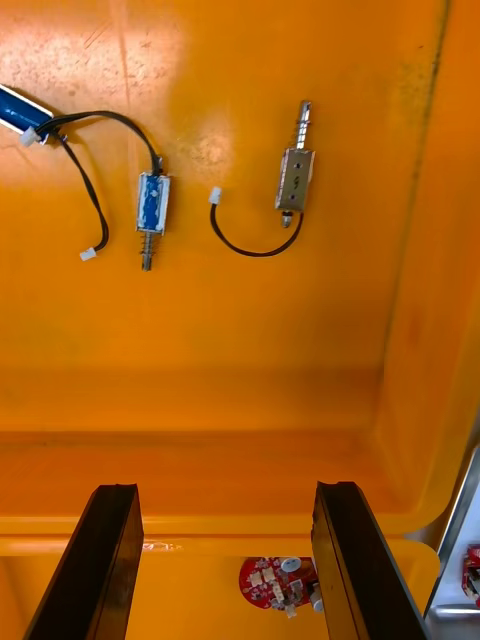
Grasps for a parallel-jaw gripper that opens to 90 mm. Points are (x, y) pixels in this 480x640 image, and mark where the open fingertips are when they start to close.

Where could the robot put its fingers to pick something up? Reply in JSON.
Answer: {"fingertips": [[259, 160], [328, 172]]}

